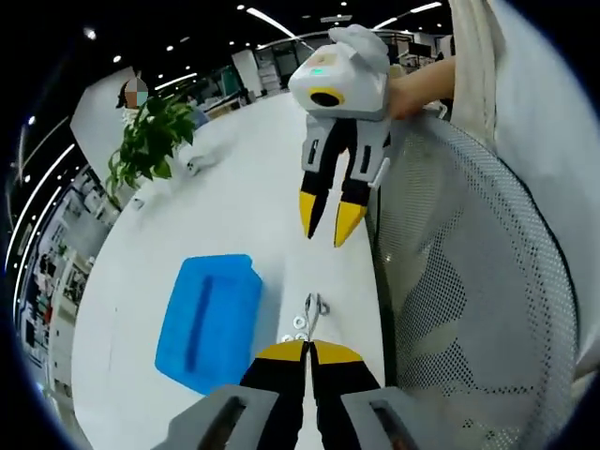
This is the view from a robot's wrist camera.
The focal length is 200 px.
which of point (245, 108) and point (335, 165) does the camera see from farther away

point (245, 108)

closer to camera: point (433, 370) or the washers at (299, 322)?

point (433, 370)

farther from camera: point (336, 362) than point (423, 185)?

no

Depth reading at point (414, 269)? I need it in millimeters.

239 millimetres

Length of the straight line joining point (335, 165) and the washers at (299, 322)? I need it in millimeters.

180 millimetres

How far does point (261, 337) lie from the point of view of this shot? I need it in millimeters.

214 millimetres

